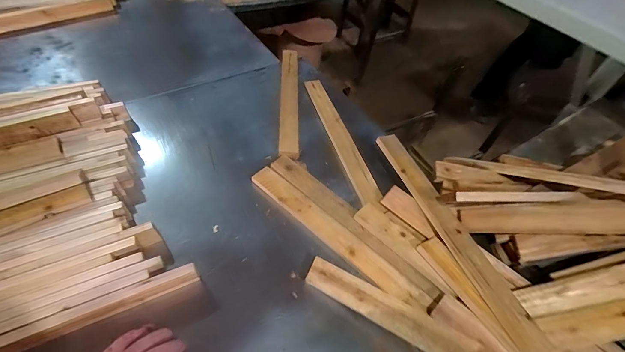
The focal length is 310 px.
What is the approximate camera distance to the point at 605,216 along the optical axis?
542 mm

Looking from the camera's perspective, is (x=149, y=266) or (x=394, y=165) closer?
(x=149, y=266)

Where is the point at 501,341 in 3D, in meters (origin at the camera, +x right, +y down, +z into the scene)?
(0.301, 0.265, 0.503)

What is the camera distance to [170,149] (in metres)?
0.837

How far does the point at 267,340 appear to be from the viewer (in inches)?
20.89

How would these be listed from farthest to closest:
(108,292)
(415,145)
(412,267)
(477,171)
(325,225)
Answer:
(415,145), (477,171), (325,225), (412,267), (108,292)

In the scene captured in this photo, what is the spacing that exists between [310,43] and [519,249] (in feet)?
5.981

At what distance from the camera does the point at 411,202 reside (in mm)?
668

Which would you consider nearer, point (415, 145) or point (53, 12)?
point (53, 12)

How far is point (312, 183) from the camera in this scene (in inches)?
29.00

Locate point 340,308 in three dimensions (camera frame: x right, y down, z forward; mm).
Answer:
(49, 234, 553)

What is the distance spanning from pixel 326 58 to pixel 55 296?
7.366 ft

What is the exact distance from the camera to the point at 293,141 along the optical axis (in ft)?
2.713

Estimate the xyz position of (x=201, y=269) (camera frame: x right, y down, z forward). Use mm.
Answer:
(-210, 177, 596)

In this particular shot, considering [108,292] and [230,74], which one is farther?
[230,74]

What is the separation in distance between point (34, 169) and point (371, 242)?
72.5cm

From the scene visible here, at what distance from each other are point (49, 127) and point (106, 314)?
1.529 ft

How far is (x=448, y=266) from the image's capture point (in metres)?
0.578

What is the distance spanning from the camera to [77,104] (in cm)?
74.4

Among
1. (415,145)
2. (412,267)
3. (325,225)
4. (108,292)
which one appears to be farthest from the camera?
(415,145)

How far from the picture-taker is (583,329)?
19.93 inches

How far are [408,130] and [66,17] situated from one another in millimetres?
1435

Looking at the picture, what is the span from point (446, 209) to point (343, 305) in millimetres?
283
